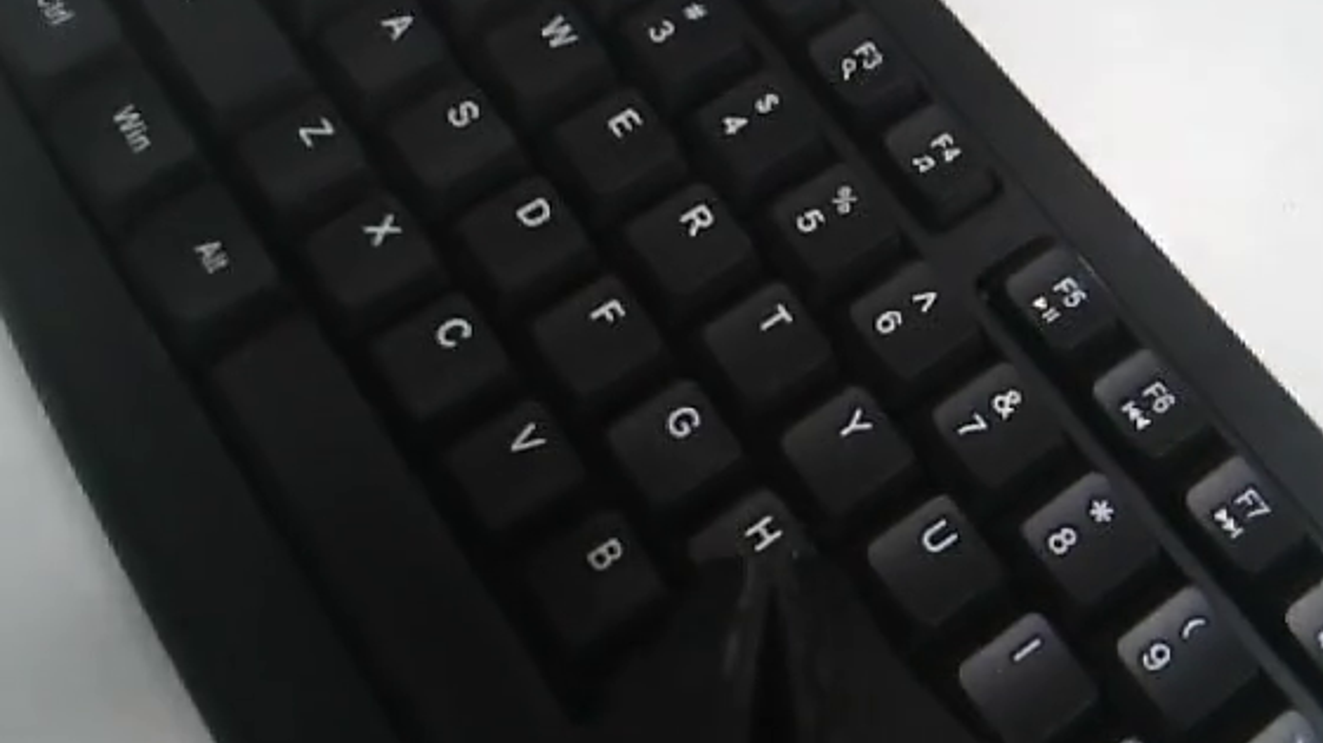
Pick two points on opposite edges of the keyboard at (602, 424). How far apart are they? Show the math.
Actual size: about 17.3 cm
Edge pixels: (57, 424), (1312, 424)
Apparent size = 1312 - 57 = 1255 px
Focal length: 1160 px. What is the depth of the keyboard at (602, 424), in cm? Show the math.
Depth = focal length * actual size / apparent size = 1160 * 17.3 / 1255 = 16.0 cm
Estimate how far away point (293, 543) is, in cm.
15.5
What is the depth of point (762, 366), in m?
0.160
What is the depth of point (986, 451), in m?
0.156
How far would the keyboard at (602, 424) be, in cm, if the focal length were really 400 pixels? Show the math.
Depth = focal length * actual size / apparent size = 400 * 17.3 / 1255 = 5.5 cm
